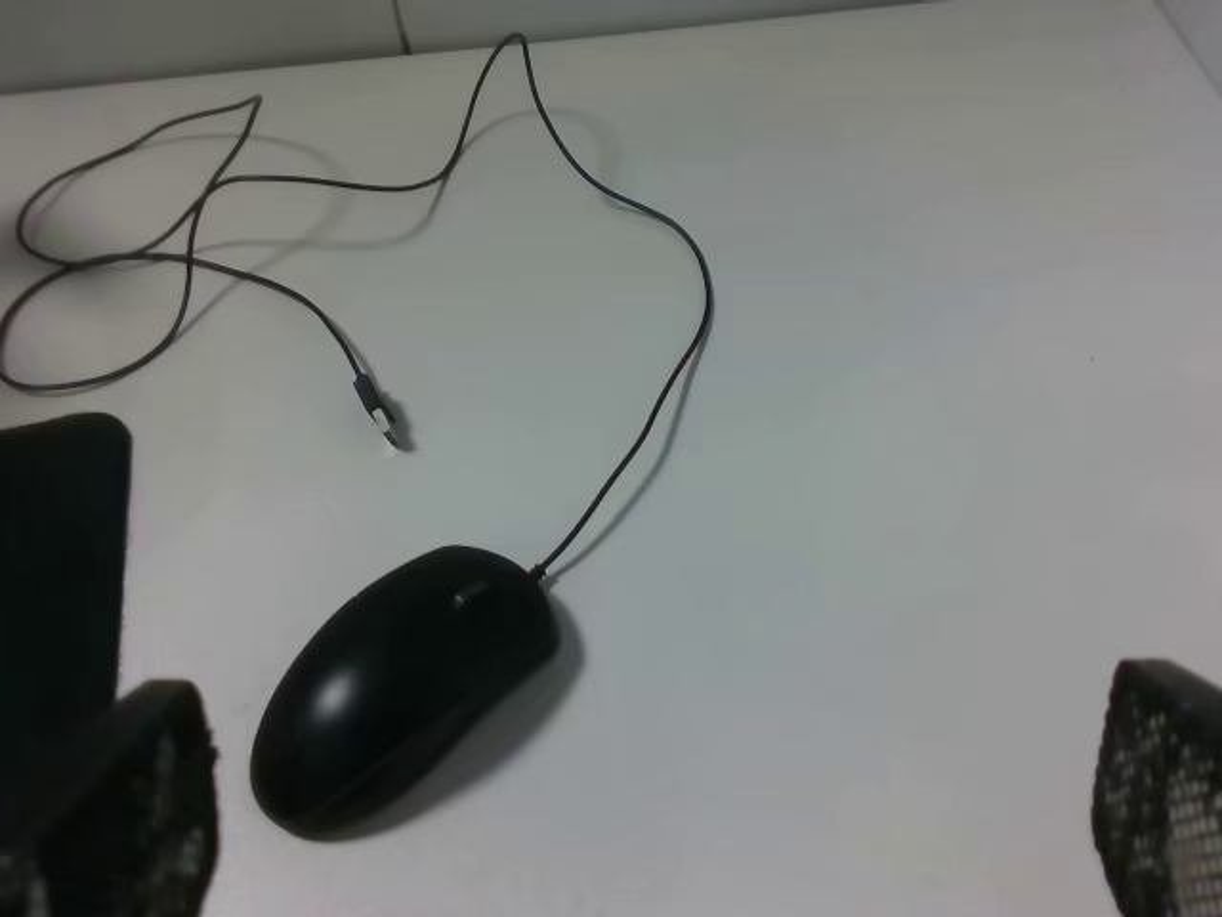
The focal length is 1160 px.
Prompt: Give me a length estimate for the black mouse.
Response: It's 11.1cm long.

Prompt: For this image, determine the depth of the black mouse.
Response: Around 36.8cm.

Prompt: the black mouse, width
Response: It's about 5.8cm across.

